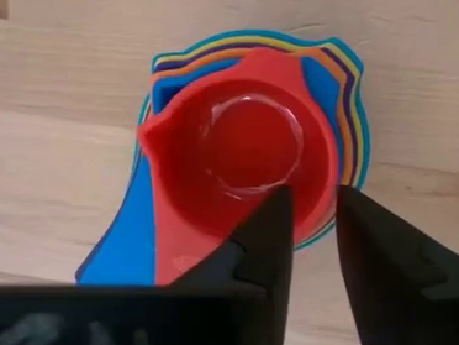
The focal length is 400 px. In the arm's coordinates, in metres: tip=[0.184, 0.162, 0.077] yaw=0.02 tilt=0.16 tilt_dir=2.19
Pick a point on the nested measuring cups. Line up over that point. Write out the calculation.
Nested measuring cups: at (249, 162)
Where the gripper would land: (320, 173)
Gap right in the picture: about -0.024 m
Gap up in the picture: about 0.001 m
Picture right, in the arm's axes = (cos(yaw), sin(yaw)) = (cos(0.02), sin(0.02)) = (1.000, 0.020)
Picture up, in the arm's axes = (-sin(yaw), cos(yaw)) = (-0.020, 1.000)
Move = gap right * picture right + gap up * picture up = -0.024 * (1.000, 0.020) + 0.001 * (-0.020, 1.000) = (-0.024, 0.001) m
New position = tip + move = (0.184, 0.162) + (-0.024, 0.001) = (0.160, 0.163) m
Length of the move = sqrt((-0.024)^2 + 0.001^2) = 0.024 m
Lined up before the move (within 0.02 m)? 0.024 >= 0.02, so no
